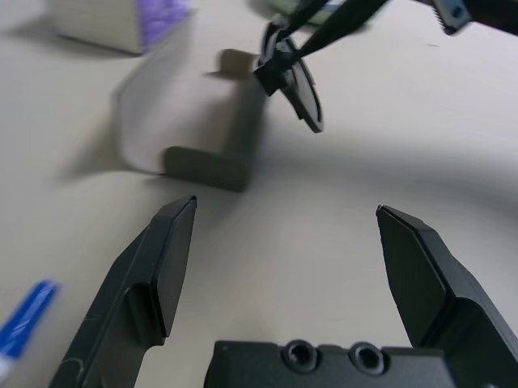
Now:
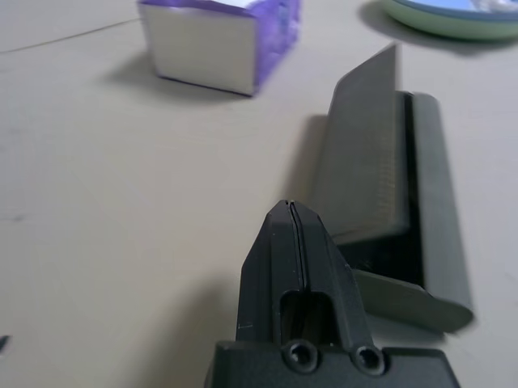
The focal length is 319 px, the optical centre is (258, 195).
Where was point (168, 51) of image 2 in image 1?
[65, 13]
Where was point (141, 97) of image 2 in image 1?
[42, 50]
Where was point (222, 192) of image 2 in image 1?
[103, 116]
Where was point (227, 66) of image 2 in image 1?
[116, 29]
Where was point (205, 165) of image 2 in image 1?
[92, 99]
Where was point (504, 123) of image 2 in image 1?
[330, 83]
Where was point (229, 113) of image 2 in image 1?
[118, 66]
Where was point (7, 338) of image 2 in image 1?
out of view
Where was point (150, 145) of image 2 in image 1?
[48, 84]
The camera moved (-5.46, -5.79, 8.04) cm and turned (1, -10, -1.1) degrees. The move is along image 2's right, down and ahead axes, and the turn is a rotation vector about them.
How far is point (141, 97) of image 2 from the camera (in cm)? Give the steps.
Same point in image 1: (42, 50)
Lens distortion: small
Without the rotation = (42, 50) rotated by (-1, 10, 1.1) degrees = (119, 66)
Parallax in y = 66 − 97 = -31 px
Pixels from centre = 66 − 195 = -129 px
Depth = (focal length × move down − pixels from centre × move ahead) / parallax = (319 × (-5.79) − (-129) × 8.04) / (-31) = (-1847.01 − (-1037.16)) / (-31) = -809.85 / (-31) = 26.1 cm
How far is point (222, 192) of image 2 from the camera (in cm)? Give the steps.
Same point in image 1: (103, 116)
Lens distortion: small
Without the rotation = (103, 116) rotated by (-1, 10, 1.1) degrees = (169, 125)
Parallax in y = 125 − 192 = -67 px
Pixels from centre = 125 − 195 = -70 px
Depth = (focal length × move down − pixels from centre × move ahead) / parallax = (319 × (-5.79) − (-70) × 8.04) / (-67) = (-1847.01 − (-562.8)) / (-67) = -1284.21 / (-67) = 19.2 cm
